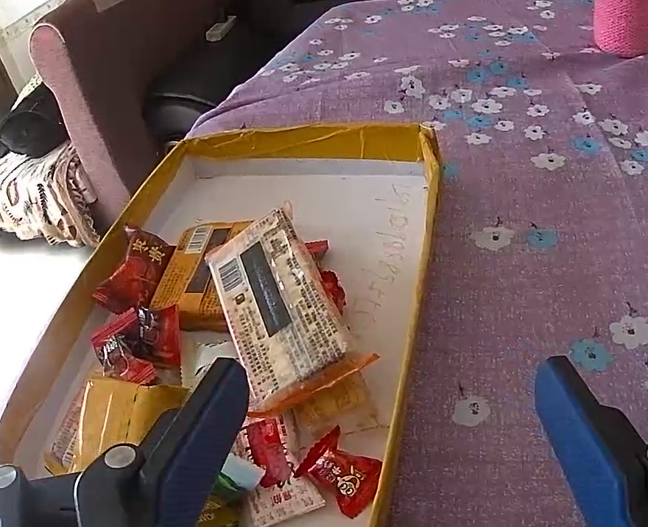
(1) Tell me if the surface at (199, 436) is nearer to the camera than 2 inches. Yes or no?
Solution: No
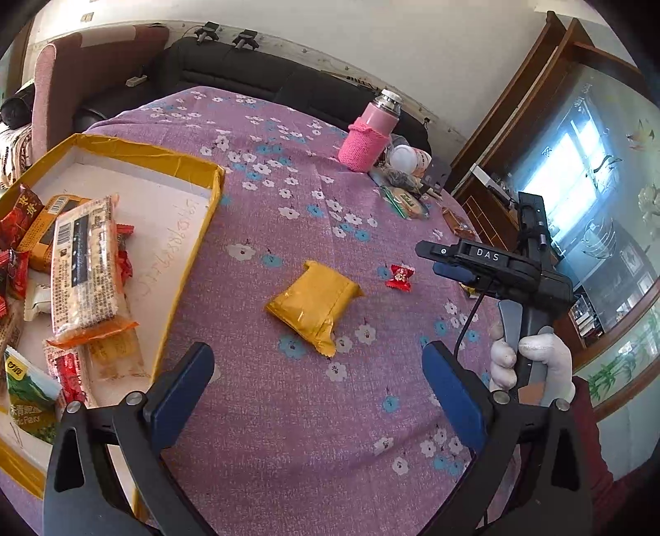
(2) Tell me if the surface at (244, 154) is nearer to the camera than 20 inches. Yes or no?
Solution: Yes
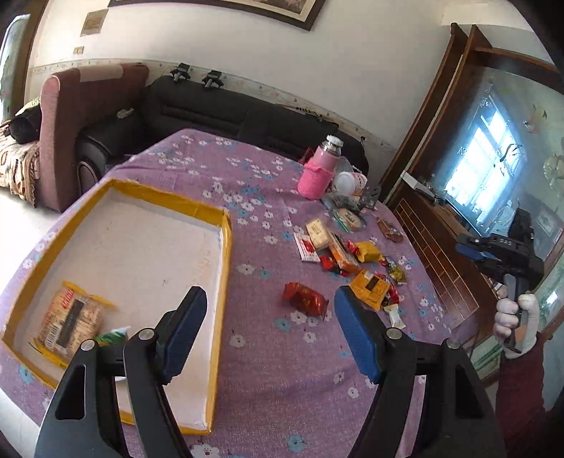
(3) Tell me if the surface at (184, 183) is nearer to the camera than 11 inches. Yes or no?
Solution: No
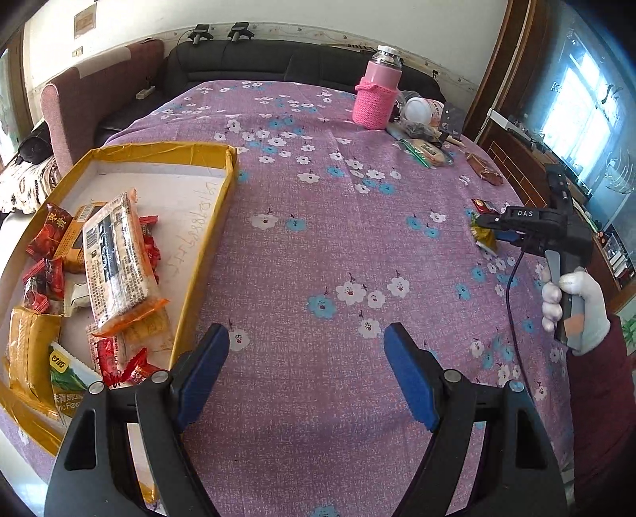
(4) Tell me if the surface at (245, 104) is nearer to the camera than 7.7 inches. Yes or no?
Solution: No
